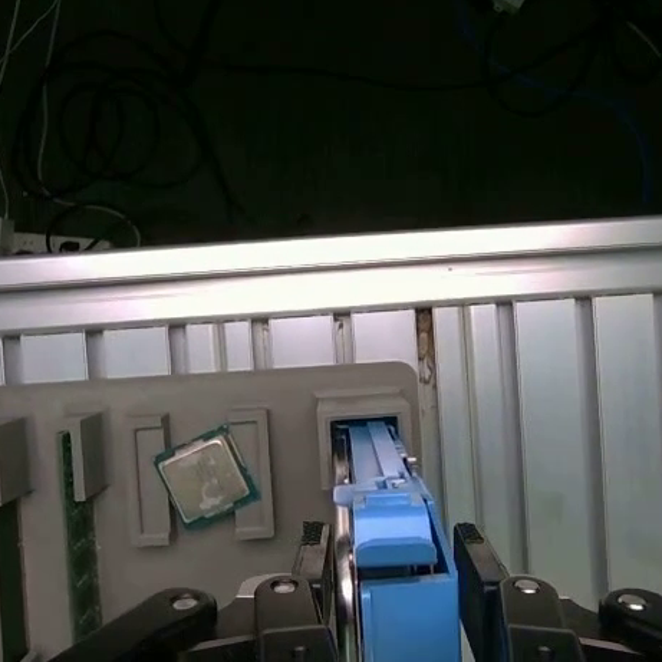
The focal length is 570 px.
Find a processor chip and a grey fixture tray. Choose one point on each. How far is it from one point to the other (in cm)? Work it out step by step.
Processor chip: pixel (206, 478), depth: about 25.3 cm
Grey fixture tray: pixel (30, 404), depth: about 26.0 cm
Offset across the image: about 8.9 cm
Depth offset = 26.0 - 25.3 = 0.7 cm
Total distance = sqrt(offset across the image^2 + depth offset^2) = sqrt(8.9^2 + 0.7^2) = 8.9 cm
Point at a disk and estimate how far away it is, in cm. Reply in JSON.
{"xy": [388, 546], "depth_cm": 12.0}
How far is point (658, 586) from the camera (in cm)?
28.3
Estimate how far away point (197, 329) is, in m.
0.273
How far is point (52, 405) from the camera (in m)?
0.261
